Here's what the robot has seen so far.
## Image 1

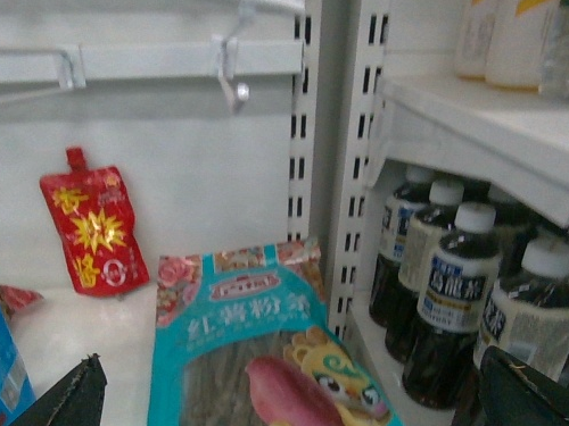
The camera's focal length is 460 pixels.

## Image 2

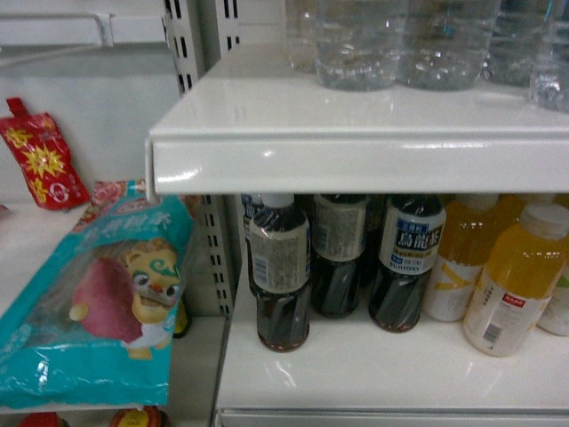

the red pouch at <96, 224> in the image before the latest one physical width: 9.1 centimetres.
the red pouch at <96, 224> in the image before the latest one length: 17.5 centimetres.
